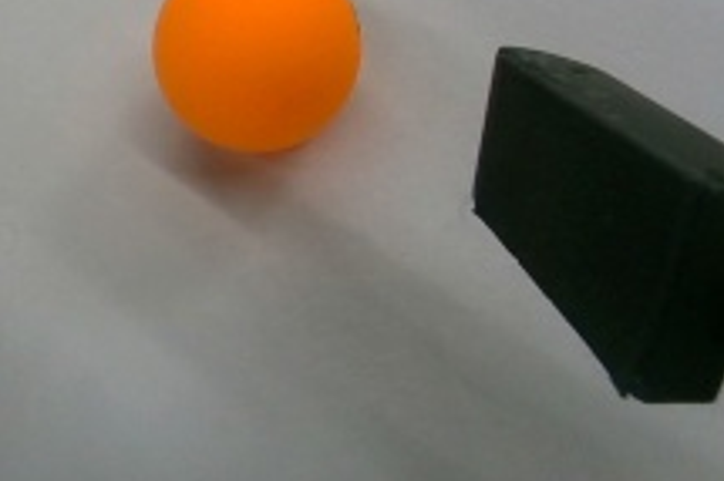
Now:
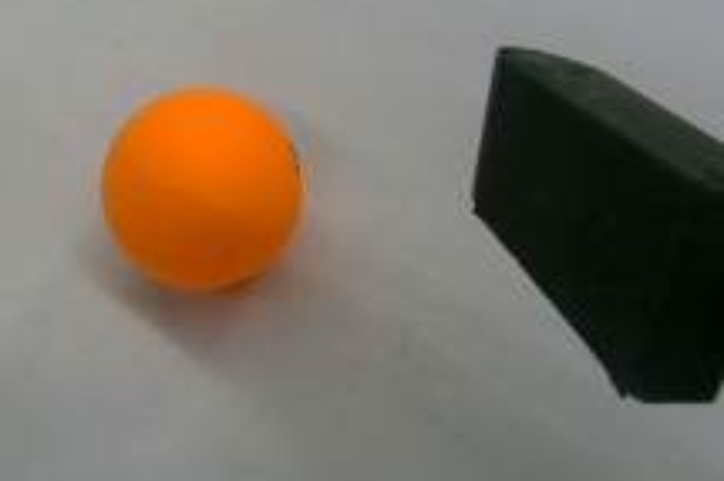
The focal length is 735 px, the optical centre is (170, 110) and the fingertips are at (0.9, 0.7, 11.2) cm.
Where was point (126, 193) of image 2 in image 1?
[177, 59]
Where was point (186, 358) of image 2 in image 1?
[235, 224]
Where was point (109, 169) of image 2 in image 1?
[160, 33]
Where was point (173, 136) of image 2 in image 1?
[227, 0]
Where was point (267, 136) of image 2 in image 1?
[325, 0]
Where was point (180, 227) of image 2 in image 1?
[231, 94]
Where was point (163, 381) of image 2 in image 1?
[211, 244]
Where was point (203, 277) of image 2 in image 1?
[255, 141]
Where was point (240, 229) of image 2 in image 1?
[294, 96]
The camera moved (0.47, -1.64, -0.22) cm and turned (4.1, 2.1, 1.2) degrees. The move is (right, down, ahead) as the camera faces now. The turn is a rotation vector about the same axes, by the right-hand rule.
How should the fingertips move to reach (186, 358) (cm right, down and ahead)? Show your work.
In image 1: (235, 224)
Lens distortion: small
Corrected for the turn = (235, 224) rotated by (-4.1, -2.1, -1.2) degrees = (212, 277)
Parallax in y = 277 - 358 = -81 px
Pixels from centre = 277 - 110 = 167 px
Depth = (focal length * move down - pixels from centre * move ahead) / parallax = (735 * (-1.64) - 167 * (-0.22)) / (-81) = (-1205.4 - (-36.74)) / (-81) = -1168.66 / (-81) = 14.4 cm
Right of the camera = (x - centre x) * depth / focal length = (186 - 170) * 14.4 / 735 = 0.3 cm
Down from the camera = (y - centre y) * depth / focal length = (358 - 110) * 14.4 / 735 = 4.9 cm
Offset = (right, down, depth) - fingertips = (0.3, 4.9, 14.4) - (0.9, 0.7, 11.2) = (-0.6, 4.2, 3.2) cm
Would closing now pinch that exact spot? no
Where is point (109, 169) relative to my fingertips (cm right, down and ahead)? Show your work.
In image 1: (160, 33)
Lens distortion: small
Corrected for the turn = (160, 33) rotated by (-4.1, -2.1, -1.2) degrees = (132, 86)
Parallax in y = 86 - 169 = -83 px
Pixels from centre = 86 - 110 = -24 px
Depth = (focal length * move down - pixels from centre * move ahead) / parallax = (735 * (-1.64) - (-24) * (-0.22)) / (-83) = (-1205.4 - 5.28) / (-83) = -1210.68 / (-83) = 14.6 cm
Right of the camera = (x - centre x) * depth / focal length = (109 - 170) * 14.6 / 735 = -1.2 cm
Down from the camera = (y - centre y) * depth / focal length = (169 - 110) * 14.6 / 735 = 1.2 cm
Offset = (right, down, depth) - fingertips = (-1.2, 1.2, 14.6) - (0.9, 0.7, 11.2) = (-2.1, 0.5, 3.4) cm
Would closing now pinch that exact spot? no
